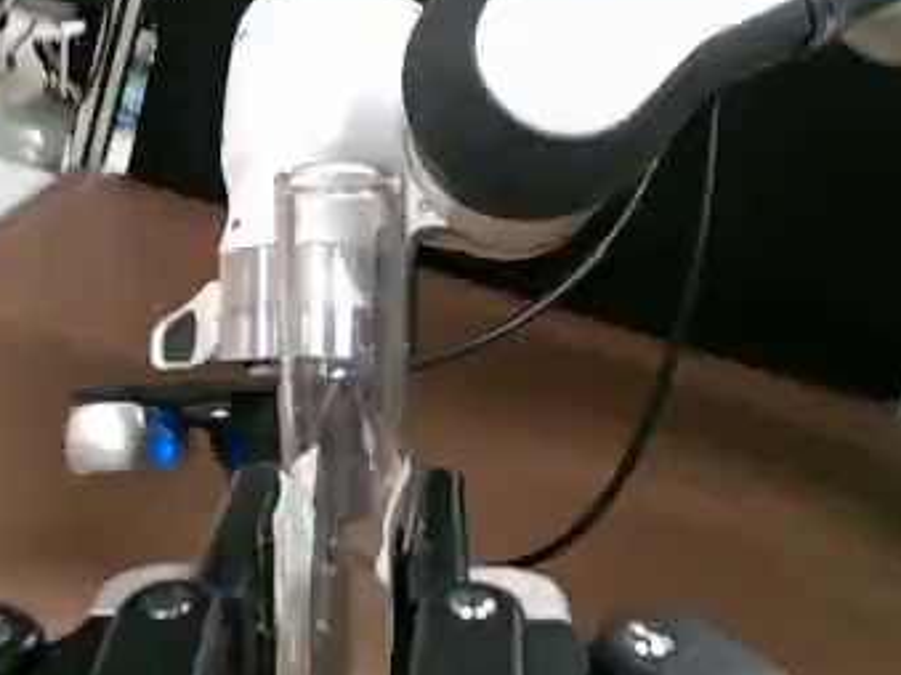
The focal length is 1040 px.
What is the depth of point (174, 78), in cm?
130.6
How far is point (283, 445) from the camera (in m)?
0.146
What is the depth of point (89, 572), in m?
0.580
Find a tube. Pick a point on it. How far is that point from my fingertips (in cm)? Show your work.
Where the fingertips would meet: pixel (351, 521), depth ≈ 15.6 cm
Tube: pixel (338, 211), depth ≈ 14.1 cm
Forward = object depth − fingertip depth = 14.1 − 15.6 = -1.5 cm
Right of the fingertips ≈ -0.1 cm
Down from the fingertips ≈ -4.7 cm
Straight-line distance = √(forward² + right² + down²) = √((-1.5)² + (-0.1)² + (-4.7)²) = 4.9 cm
